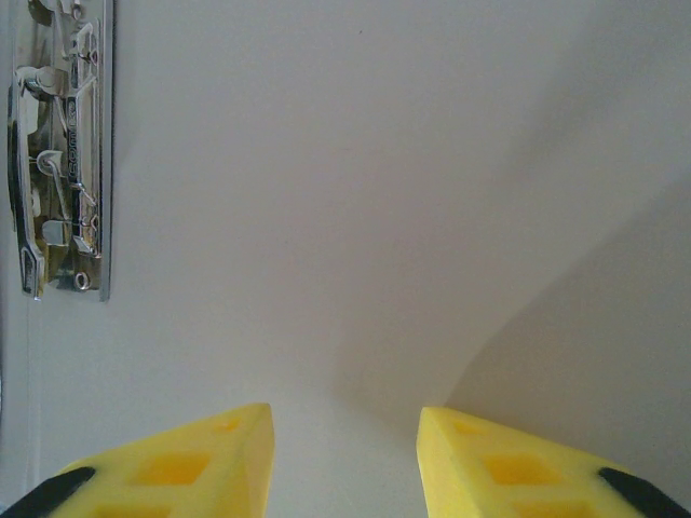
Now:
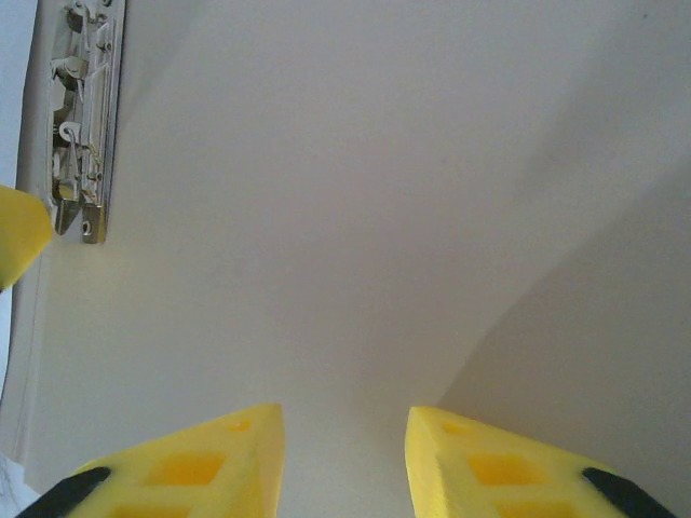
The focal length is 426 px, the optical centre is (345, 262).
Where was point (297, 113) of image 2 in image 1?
[382, 103]
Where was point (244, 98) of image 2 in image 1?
[303, 77]
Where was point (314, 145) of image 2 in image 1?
[408, 146]
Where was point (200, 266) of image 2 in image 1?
[250, 282]
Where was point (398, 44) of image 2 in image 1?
[534, 21]
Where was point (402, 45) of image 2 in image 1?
[538, 23]
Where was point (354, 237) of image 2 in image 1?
[466, 266]
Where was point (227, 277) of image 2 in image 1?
[289, 299]
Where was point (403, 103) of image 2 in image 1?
[538, 101]
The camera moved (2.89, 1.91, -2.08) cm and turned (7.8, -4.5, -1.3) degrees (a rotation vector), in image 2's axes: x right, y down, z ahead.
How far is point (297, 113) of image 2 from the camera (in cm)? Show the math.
In image 1: (382, 103)
Lens distortion: small
With the camera's turn undone = (382, 103) rotated by (-7.8, 4.5, 1.3) degrees = (417, 166)
Parallax in x = 417 - 297 = 120 px
Pixels from centre = 417 - 345 = 72 px
Depth = (focal length × move right - pixels from centre × move ahead) / parallax = (426 × 2.89 - 72 × (-2.08)) / 120 = (1231.14 - (-149.76)) / 120 = 1380.9 / 120 = 11.5 cm
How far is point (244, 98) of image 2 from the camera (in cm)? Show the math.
In image 1: (303, 77)
Lens distortion: small
With the camera's turn undone = (303, 77) rotated by (-7.8, 4.5, 1.3) degrees = (341, 143)
Parallax in x = 341 - 244 = 97 px
Pixels from centre = 341 - 345 = -4 px
Depth = (focal length × move right - pixels from centre × move ahead) / parallax = (426 × 2.89 - (-4) × (-2.08)) / 97 = (1231.14 - 8.32) / 97 = 1222.82 / 97 = 12.6 cm
